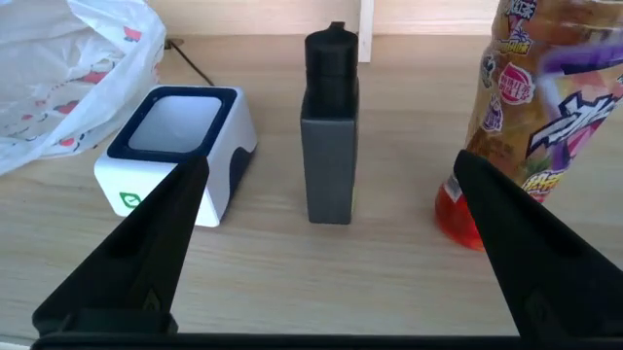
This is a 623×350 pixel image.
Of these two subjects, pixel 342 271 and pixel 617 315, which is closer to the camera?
pixel 617 315

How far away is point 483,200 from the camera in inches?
4.08

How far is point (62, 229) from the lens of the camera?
26.9 centimetres

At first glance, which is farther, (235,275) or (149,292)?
(235,275)

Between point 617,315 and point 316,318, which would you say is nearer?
point 617,315

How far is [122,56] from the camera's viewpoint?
499mm

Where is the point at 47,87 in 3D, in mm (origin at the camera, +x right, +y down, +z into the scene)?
(-368, -122, 446)

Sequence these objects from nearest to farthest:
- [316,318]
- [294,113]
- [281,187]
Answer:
[316,318]
[281,187]
[294,113]

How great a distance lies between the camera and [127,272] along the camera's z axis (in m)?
0.071

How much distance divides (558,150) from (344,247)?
0.144 meters

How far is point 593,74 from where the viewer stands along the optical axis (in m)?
0.125

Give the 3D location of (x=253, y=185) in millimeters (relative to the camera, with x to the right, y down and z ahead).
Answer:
(-50, 10, 289)

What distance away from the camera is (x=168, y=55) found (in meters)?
0.496

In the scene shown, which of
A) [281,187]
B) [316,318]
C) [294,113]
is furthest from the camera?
[294,113]

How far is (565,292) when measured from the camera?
7.0cm

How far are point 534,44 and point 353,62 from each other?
0.081m

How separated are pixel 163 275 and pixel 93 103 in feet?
1.058

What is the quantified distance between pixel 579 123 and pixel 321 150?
0.416 feet

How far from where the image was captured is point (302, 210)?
0.869 ft

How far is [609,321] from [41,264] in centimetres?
32.8

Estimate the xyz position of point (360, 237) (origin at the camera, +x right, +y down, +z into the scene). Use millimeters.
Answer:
(40, 49, 243)

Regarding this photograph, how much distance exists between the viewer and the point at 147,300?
7.5cm

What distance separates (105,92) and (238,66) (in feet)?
0.588
